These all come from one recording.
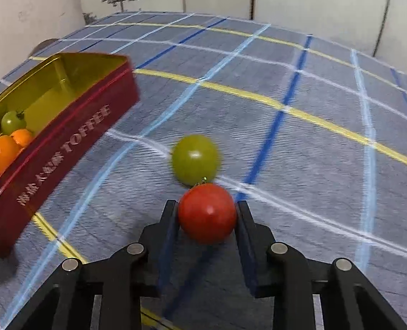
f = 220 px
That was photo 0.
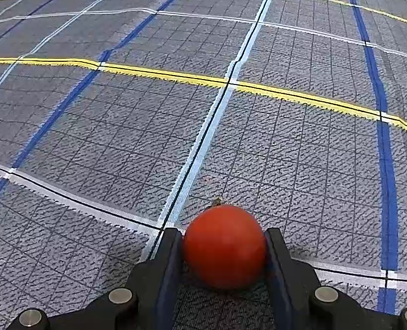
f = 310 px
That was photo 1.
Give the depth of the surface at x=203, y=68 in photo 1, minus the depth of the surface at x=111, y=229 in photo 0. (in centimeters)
7.3 centimeters
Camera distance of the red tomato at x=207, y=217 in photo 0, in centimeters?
about 10.2 centimeters
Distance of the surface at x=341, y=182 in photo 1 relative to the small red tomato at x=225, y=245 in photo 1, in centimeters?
about 7.9 centimeters
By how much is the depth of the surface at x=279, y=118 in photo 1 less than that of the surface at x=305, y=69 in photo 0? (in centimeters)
10.2 centimeters
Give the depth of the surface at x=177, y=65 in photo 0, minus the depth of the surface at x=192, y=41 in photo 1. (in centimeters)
4.6 centimeters
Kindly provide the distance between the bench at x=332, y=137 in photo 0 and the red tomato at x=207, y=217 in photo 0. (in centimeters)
about 16.1 centimeters
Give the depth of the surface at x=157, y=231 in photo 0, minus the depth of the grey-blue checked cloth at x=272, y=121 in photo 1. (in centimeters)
-8.1 centimeters
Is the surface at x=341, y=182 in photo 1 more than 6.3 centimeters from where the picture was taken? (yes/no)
yes
